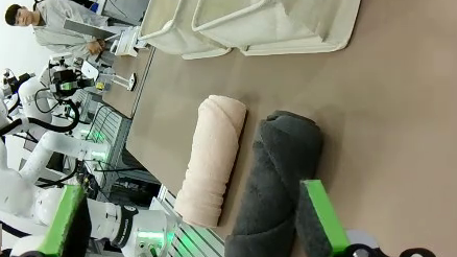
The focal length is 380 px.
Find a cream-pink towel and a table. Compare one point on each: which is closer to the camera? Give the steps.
Cream-pink towel: at (209, 161), depth ≈ 59.3 cm
Table: at (451, 75), depth ≈ 31.2 cm
Compare the depths: 31.2 < 59.3
Answer: table
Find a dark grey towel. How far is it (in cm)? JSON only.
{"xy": [277, 188], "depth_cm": 41.6}
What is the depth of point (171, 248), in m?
1.03
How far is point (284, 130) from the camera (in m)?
0.42
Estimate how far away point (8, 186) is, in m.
0.93
